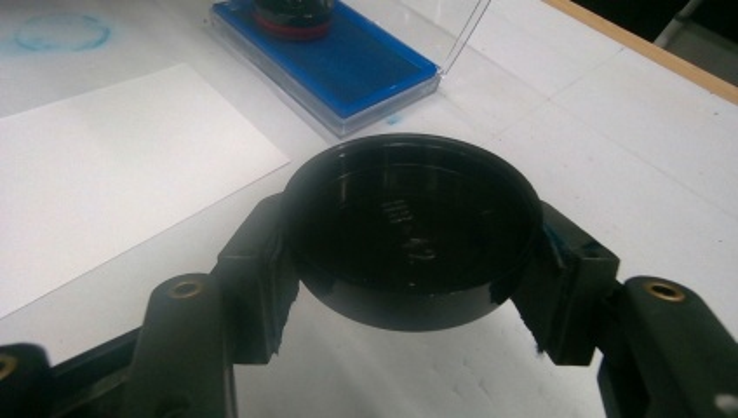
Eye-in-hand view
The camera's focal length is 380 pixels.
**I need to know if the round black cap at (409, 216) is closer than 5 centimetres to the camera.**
no

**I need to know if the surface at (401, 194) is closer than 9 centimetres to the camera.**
no

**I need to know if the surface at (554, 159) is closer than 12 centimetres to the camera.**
no

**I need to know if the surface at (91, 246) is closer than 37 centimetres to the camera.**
yes

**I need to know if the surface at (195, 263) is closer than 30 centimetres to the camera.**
yes

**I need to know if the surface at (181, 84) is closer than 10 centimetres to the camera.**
no

